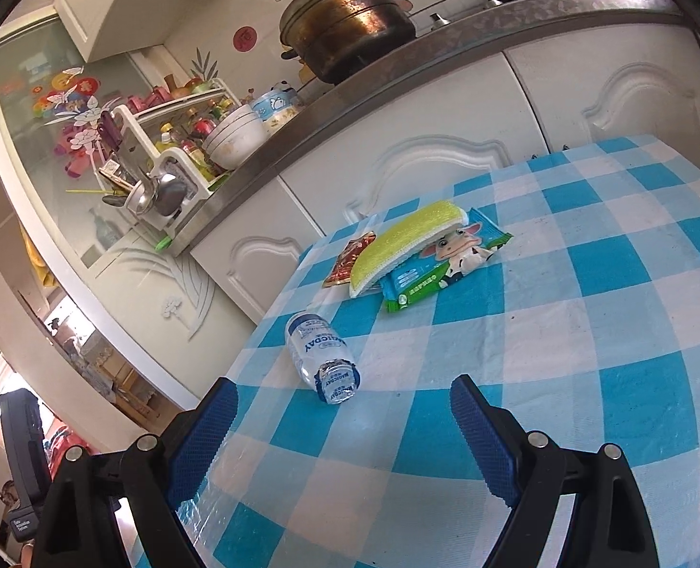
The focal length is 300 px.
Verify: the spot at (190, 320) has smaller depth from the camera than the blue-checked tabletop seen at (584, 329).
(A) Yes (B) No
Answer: B
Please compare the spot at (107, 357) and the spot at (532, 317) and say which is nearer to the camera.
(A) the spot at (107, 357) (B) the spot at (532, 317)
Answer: B
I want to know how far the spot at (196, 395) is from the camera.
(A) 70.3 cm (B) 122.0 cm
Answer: A
